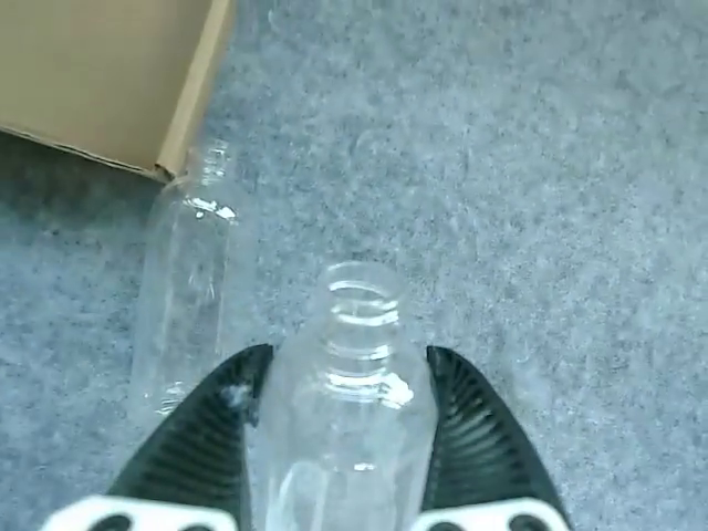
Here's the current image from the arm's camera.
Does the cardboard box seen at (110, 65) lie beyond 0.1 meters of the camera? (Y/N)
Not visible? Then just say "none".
Y.
